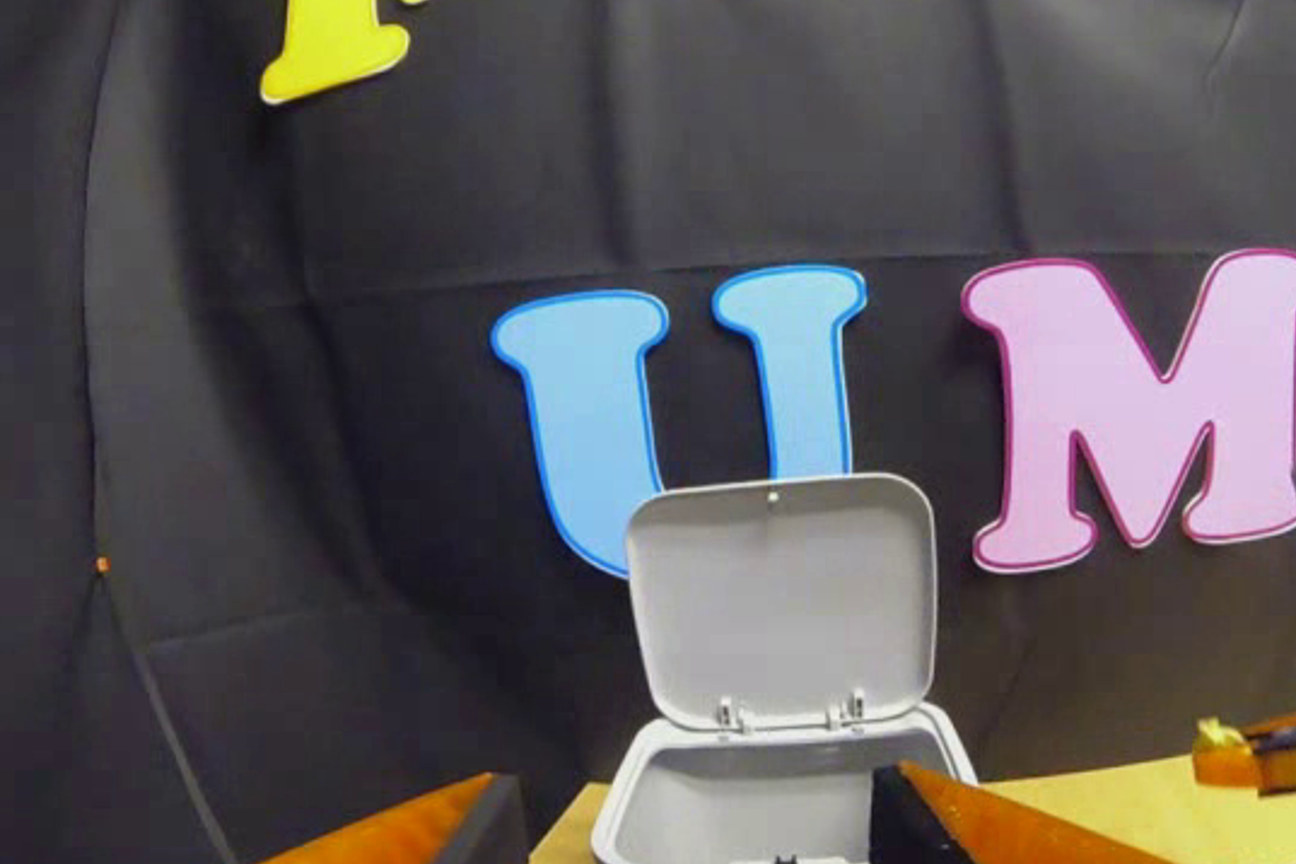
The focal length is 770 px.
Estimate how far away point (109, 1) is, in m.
0.609
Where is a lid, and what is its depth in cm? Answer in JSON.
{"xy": [780, 568], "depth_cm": 48.7}
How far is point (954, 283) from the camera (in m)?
0.635
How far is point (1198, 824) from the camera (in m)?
0.565
